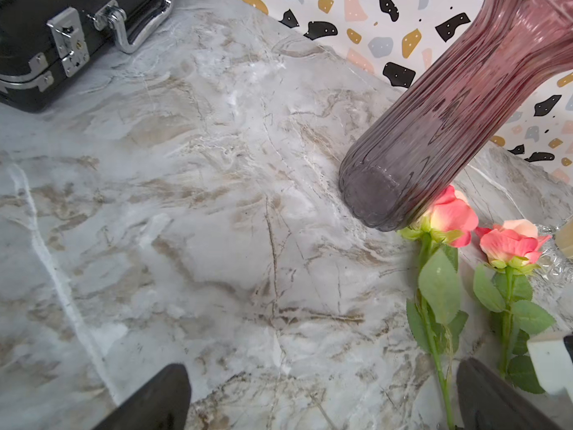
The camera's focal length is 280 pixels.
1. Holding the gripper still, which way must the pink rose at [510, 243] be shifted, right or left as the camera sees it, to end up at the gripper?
Left
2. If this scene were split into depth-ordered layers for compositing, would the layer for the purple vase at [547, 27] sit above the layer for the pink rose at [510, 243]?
Yes
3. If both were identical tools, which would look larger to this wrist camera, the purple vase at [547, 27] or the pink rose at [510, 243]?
The purple vase
